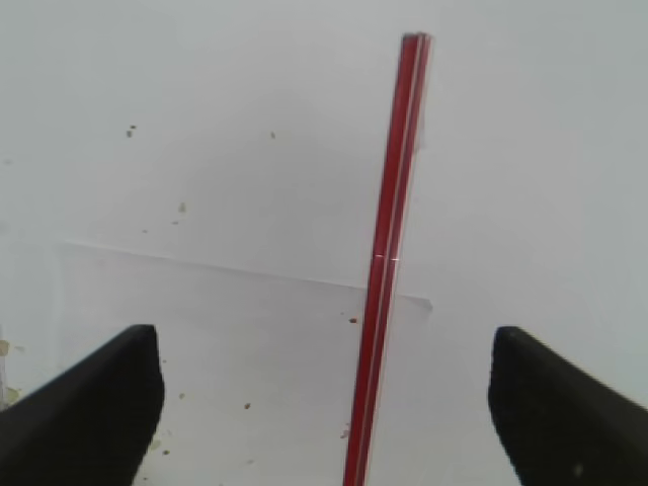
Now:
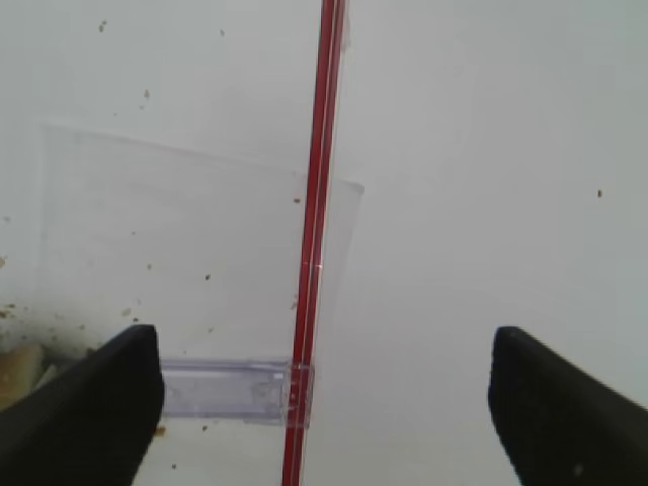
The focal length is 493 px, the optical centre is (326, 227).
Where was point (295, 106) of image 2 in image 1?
[353, 217]
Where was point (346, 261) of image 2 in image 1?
[408, 384]
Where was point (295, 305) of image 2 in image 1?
[347, 432]
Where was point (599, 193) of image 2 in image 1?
out of view
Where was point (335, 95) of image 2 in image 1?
[401, 204]
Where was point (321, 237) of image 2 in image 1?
[380, 359]
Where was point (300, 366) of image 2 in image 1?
out of view
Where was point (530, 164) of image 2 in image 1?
[627, 275]
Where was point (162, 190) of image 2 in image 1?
[197, 313]
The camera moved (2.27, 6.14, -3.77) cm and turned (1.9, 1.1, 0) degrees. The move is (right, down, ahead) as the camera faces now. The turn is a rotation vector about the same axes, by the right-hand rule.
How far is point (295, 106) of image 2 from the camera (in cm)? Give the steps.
Match in image 1: (353, 217)
Lens distortion: small
With the camera's turn undone = (353, 217) rotated by (-1.9, -1.1, 0) degrees = (344, 233)
Disparity in y = 233 - 106 = 127 px
Pixels from centre = 233 - 227 = 6 px
Depth = (focal length * move down - pixels from centre * move ahead) / disparity = (493 * 6.14 - 6 * (-3.77)) / 127 = (3027.02 - (-22.62)) / 127 = 3049.64 / 127 = 24.0 cm
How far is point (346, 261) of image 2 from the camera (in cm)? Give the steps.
Match in image 1: (408, 384)
Lens distortion: small
With the camera's turn undone = (408, 384) rotated by (-1.9, -1.1, 0) degrees = (399, 402)
Disparity in y = 402 - 261 = 141 px
Pixels from centre = 402 - 227 = 175 px
Depth = (focal length * move down - pixels from centre * move ahead) / disparity = (493 * 6.14 - 175 * (-3.77)) / 141 = (3027.02 - (-659.75)) / 141 = 3686.77 / 141 = 26.1 cm
